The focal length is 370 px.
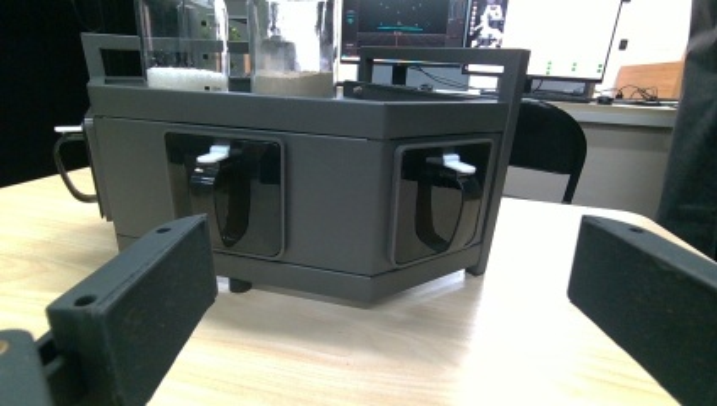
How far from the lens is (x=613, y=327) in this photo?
0.082 meters

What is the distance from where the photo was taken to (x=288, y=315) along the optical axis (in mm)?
215

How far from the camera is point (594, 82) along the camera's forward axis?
1640 mm

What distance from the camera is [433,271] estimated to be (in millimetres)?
234

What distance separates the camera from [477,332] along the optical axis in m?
0.209

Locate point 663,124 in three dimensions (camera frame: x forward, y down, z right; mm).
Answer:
(1393, -300, 1168)

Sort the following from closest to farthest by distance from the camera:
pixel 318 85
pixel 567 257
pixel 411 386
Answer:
pixel 411 386
pixel 318 85
pixel 567 257

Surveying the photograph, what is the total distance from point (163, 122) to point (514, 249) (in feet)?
0.939

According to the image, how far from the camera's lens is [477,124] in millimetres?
215

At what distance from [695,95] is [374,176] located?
142.9cm

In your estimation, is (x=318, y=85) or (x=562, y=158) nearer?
(x=318, y=85)

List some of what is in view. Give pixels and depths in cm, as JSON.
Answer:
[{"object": "tray", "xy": [339, 185], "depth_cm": 19.5}]

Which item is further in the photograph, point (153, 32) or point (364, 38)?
point (364, 38)

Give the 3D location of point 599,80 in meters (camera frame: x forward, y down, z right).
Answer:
(1.631, -0.547, 1.080)

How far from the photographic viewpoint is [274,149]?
0.201m

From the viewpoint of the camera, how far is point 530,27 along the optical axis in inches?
65.20

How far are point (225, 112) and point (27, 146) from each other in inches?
61.24

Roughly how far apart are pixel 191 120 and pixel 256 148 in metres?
0.044
